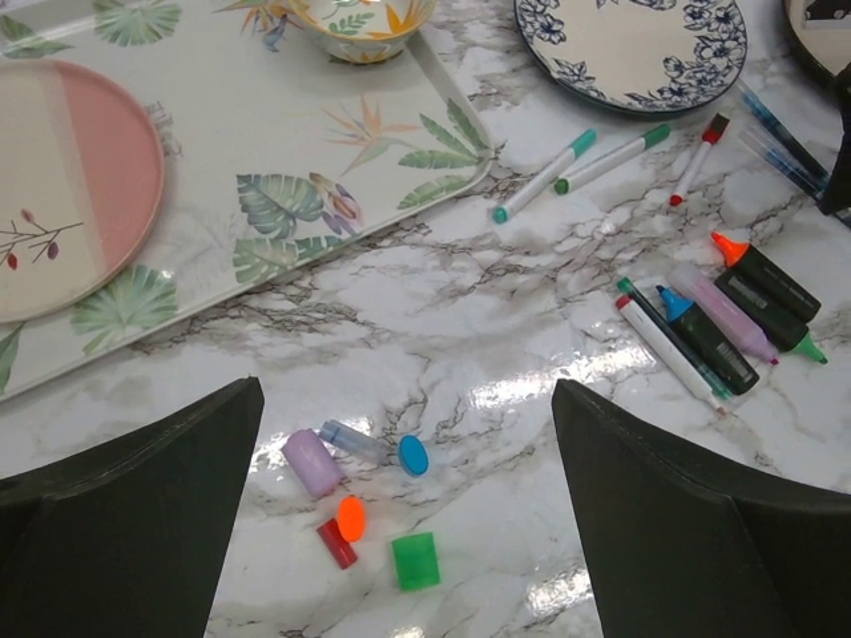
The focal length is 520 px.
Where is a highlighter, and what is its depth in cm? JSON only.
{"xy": [689, 322], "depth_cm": 38.5}
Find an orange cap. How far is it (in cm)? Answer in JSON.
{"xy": [350, 512], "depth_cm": 31.7}
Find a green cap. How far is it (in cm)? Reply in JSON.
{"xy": [415, 554], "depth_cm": 32.3}
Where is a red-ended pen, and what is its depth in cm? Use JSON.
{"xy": [720, 122], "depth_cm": 45.3}
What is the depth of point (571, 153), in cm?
42.8
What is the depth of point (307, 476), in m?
0.326
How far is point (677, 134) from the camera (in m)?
0.458
